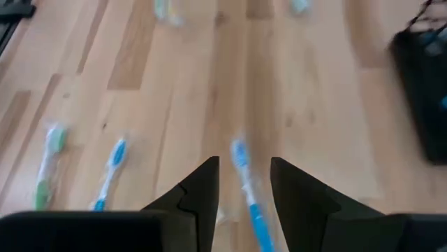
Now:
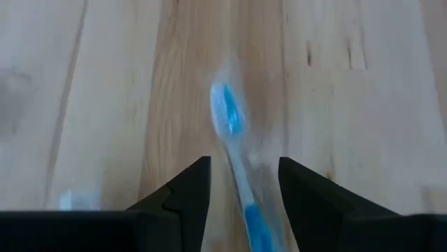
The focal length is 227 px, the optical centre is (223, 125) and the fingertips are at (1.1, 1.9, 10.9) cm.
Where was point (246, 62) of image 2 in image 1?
[251, 128]
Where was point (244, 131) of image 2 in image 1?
[249, 164]
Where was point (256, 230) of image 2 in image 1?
[256, 218]
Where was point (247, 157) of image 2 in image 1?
[250, 178]
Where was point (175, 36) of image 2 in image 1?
[214, 114]
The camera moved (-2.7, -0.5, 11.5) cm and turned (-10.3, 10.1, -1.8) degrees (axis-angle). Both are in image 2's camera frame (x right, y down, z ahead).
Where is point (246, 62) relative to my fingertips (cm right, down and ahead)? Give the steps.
Match in image 1: (251, 128)
Lens distortion: small
Without the rotation = (251, 128) rotated by (10.3, -10.1, 1.8) degrees = (211, 87)
Shift in x = 211 - 246 = -35 px
Pixels from centre = 211 - 223 = -12 px
Depth = (focal length * move right - pixels from centre * move ahead) / shift = (227 * (-2.7) - (-12) * 11.5) / (-35) = (-612.9 - (-138)) / (-35) = -474.9 / (-35) = 13.6 cm
Right of the camera = (x - centre x) * depth / focal length = (246 - 223) * 13.6 / 227 = 1.4 cm
Down from the camera = (y - centre y) * depth / focal length = (62 - 125) * 13.6 / 227 = -3.8 cm
From the fingertips = (right, down, depth) - fingertips = (1.4, -3.8, 13.6) - (1.1, 1.9, 10.9) = (0.3, -5.7, 2.7) cm
Is that point where the fingertips would close? no
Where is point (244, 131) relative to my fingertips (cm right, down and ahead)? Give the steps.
Match in image 1: (249, 164)
Lens distortion: small
Without the rotation = (249, 164) rotated by (10.3, -10.1, 1.8) degrees = (208, 123)
Shift in x = 208 - 244 = -36 px
Pixels from centre = 208 - 223 = -15 px
Depth = (focal length * move right - pixels from centre * move ahead) / shift = (227 * (-2.7) - (-15) * 11.5) / (-36) = (-612.9 - (-172.5)) / (-36) = -440.4 / (-36) = 12.2 cm
Right of the camera = (x - centre x) * depth / focal length = (244 - 223) * 12.2 / 227 = 1.1 cm
Down from the camera = (y - centre y) * depth / focal length = (131 - 125) * 12.2 / 227 = 0.3 cm
From the fingertips = (right, down, depth) - fingertips = (1.1, 0.3, 12.2) - (1.1, 1.9, 10.9) = (0.0, -1.6, 1.3) cm
Is that point where the fingertips would close? no
